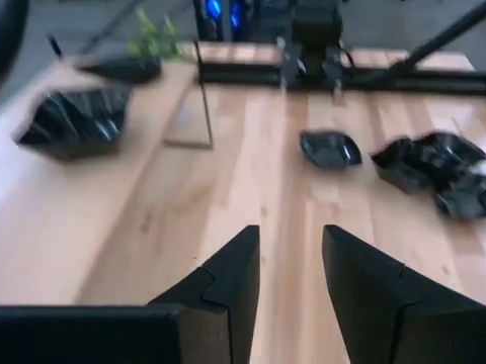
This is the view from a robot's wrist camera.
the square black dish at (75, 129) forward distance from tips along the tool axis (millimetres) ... 202
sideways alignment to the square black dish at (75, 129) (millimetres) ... left by 184
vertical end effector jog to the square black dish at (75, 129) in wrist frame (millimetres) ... up by 1
